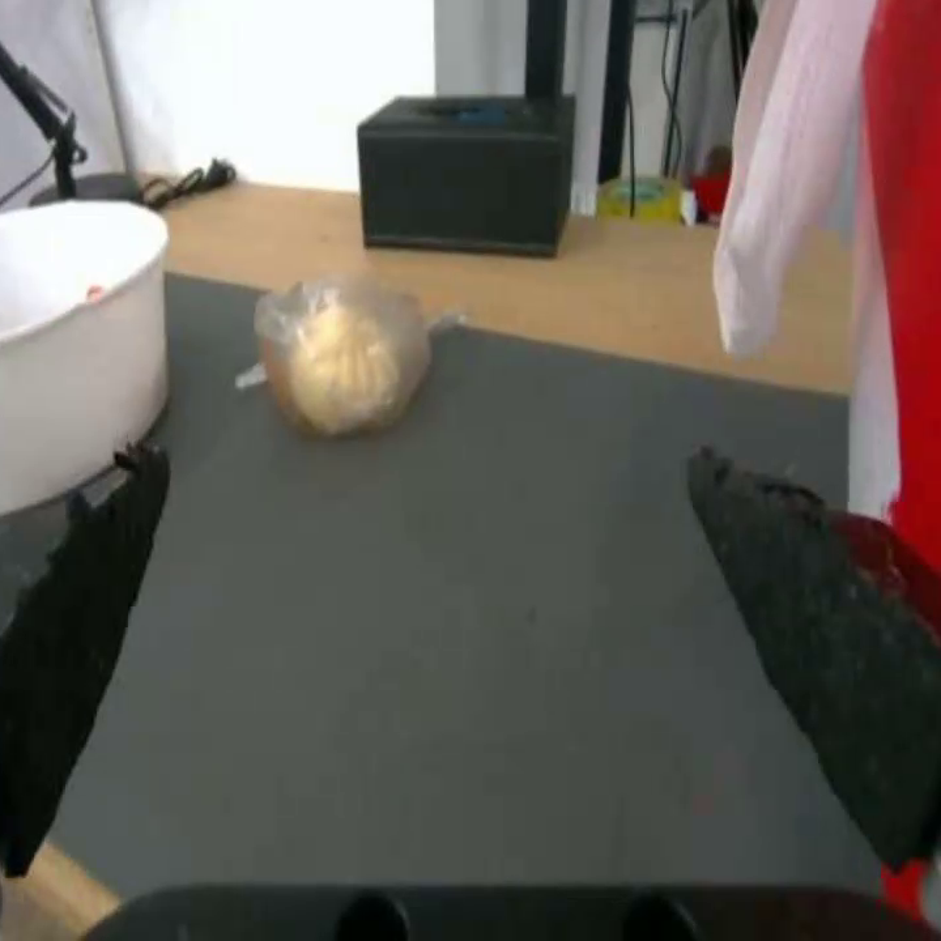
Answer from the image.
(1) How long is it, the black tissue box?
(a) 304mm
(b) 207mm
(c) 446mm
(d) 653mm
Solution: b
